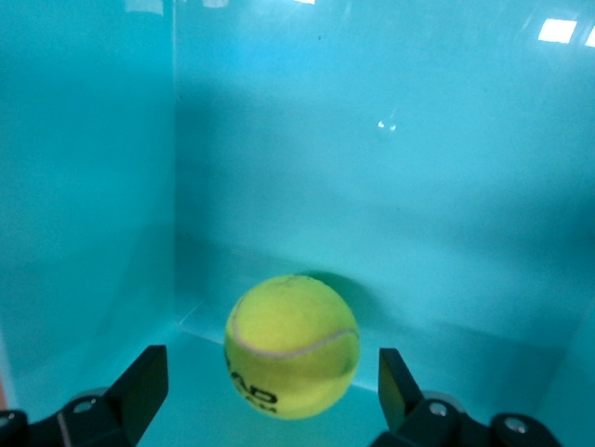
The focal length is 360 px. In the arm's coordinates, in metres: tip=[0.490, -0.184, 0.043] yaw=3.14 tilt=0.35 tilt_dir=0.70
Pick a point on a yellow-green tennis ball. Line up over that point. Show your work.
Yellow-green tennis ball: at (292, 337)
Spot straight below the gripper: (276, 356)
Error right in the picture ≈ 0.008 m
Error up in the picture ≈ 0.013 m
Picture right, in the arm's axes = (cos(yaw), sin(yaw)) = (cos(3.14), sin(3.14)) = (-1.000, 0.002)
Picture up, in the arm's axes = (-sin(yaw), cos(yaw)) = (-0.002, -1.000)
Move = error right × picture right + error up × picture up = 0.008 × (-1.000, 0.002) + 0.013 × (-0.002, -1.000) = (-0.008, -0.013) m
New position = tip + move = (0.490, -0.184) + (-0.008, -0.013) = (0.482, -0.197) m
Length of the move = √((-0.008)² + (-0.013)²) = 0.015 m
Lined up before moving (within 0.02 m)? 0.015 < 0.02, so yes
